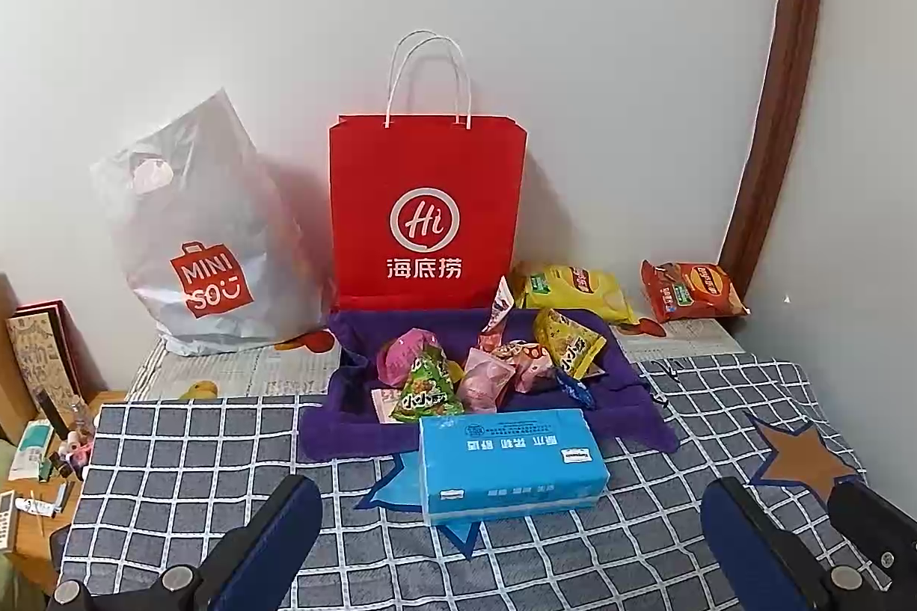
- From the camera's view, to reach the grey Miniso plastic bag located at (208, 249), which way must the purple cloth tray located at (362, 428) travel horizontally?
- left
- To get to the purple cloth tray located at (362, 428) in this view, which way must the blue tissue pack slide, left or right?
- left
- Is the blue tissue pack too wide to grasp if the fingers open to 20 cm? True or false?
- false
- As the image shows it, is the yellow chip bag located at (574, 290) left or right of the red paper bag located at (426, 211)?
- right
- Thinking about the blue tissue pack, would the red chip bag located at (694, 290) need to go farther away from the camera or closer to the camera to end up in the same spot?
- closer
